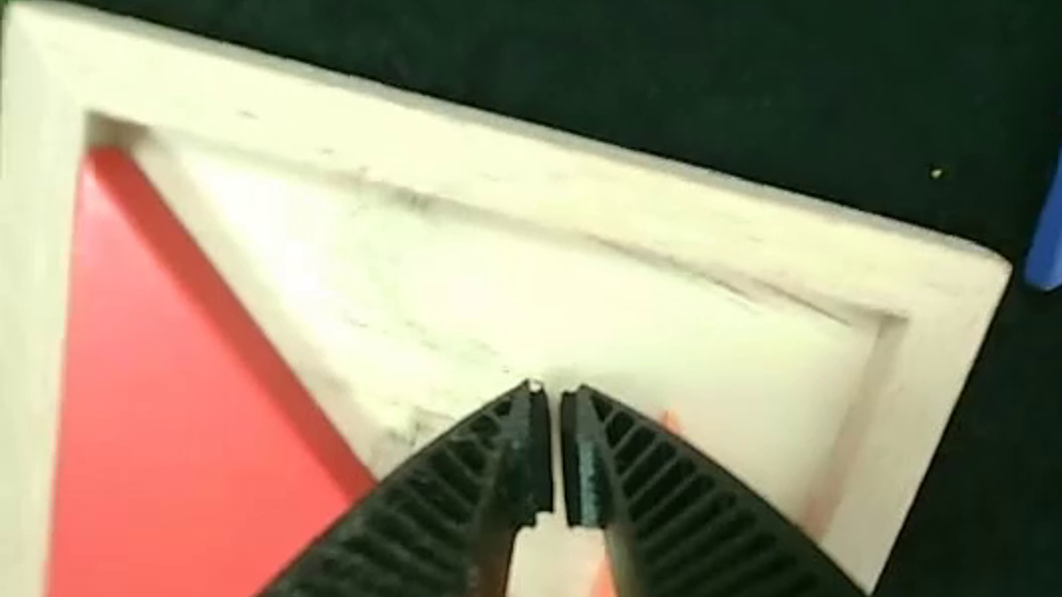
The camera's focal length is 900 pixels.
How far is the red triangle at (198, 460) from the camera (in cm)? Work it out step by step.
True span ~ 4.1 cm
Endpoints: (61, 449), (368, 474)
Apparent span = sqrt((368 - 61)**2 + (474 - 449)**2) = 308 px
Depth = focal length * true span / apparent span = 900 * 4.1 / 308 = 12.0 cm
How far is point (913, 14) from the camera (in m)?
0.11
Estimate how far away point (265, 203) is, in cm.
12.0
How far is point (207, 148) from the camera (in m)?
0.12
